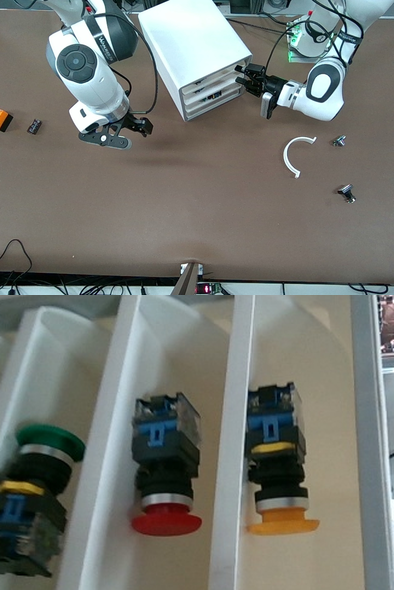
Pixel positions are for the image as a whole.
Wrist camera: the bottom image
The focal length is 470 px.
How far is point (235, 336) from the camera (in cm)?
24.5
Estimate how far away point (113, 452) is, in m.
0.234
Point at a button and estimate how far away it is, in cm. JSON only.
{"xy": [278, 469], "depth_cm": 23.2}
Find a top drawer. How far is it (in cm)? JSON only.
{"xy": [359, 481], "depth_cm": 19.3}
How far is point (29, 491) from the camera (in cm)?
23.5
